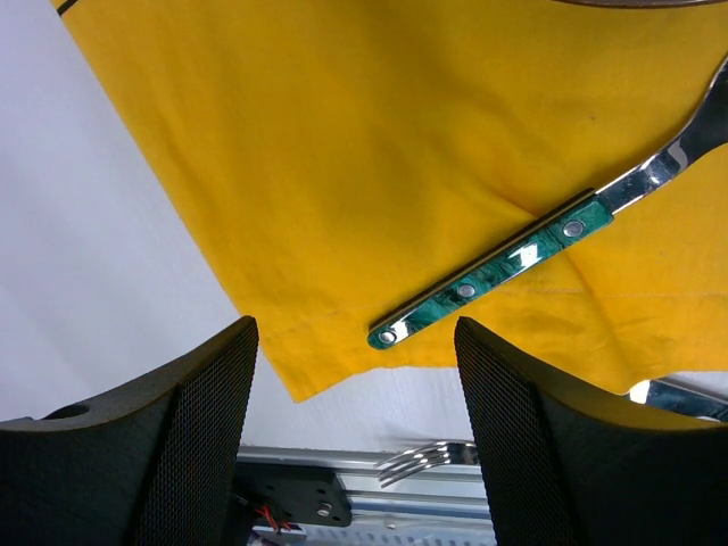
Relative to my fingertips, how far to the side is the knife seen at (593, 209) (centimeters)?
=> Right: 8.0 cm.
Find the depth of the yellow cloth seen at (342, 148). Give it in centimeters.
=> 15.6 cm.
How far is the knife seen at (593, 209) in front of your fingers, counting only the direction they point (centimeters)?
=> 2.9 cm.
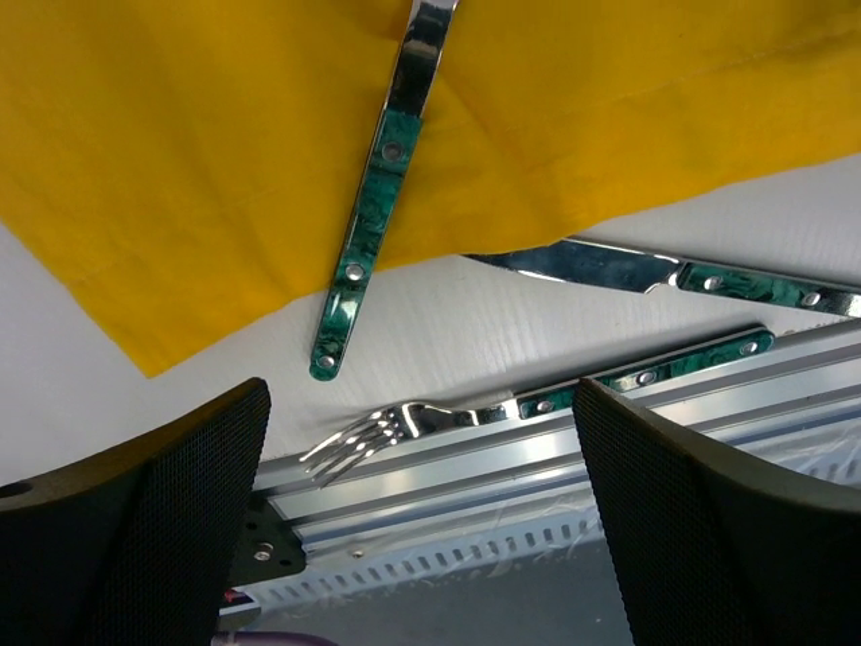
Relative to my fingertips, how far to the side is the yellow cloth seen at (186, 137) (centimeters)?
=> Left: 7.0 cm.
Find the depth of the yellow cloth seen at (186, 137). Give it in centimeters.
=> 15.7 cm.
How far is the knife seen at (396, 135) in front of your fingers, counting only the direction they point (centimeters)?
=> 6.3 cm.
